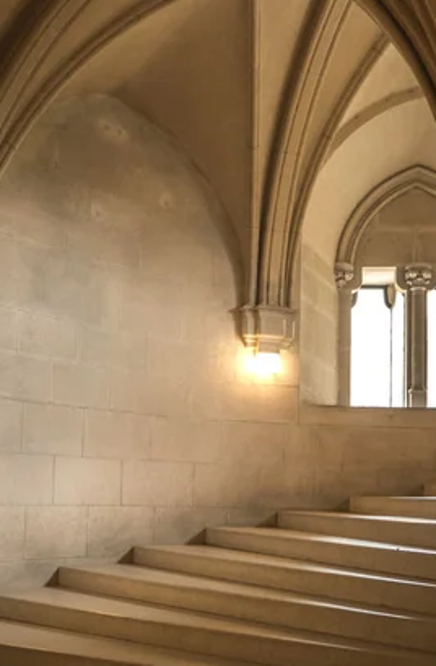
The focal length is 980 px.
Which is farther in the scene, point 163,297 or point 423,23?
point 163,297

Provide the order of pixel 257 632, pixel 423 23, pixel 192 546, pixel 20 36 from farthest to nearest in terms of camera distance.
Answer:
pixel 192 546, pixel 20 36, pixel 257 632, pixel 423 23

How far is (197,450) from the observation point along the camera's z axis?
7.41 metres

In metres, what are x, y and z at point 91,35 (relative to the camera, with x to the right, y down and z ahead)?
(-0.80, -1.88, 6.24)

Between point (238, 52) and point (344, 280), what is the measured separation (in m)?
2.65

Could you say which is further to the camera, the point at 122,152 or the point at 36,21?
the point at 122,152

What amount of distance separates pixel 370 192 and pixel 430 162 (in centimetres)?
62

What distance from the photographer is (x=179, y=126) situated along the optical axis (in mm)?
7599

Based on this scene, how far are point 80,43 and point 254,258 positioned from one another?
7.00 ft

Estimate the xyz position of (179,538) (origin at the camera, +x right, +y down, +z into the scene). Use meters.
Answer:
(-0.29, 1.53, 7.22)

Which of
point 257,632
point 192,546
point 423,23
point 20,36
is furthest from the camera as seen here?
point 192,546

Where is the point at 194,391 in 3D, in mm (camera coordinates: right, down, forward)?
(-181, 450, 7467)

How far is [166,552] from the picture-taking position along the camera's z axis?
258 inches

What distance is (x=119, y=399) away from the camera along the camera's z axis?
7.17 meters

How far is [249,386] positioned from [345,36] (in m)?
2.66

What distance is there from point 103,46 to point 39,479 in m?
2.90

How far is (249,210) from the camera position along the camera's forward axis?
751 centimetres

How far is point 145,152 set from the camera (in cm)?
758

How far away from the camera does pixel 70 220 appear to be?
7.04 meters

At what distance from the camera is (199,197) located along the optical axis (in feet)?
25.2

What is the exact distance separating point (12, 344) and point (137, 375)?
3.50 feet

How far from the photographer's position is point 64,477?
22.2ft

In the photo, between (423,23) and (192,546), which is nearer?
(423,23)
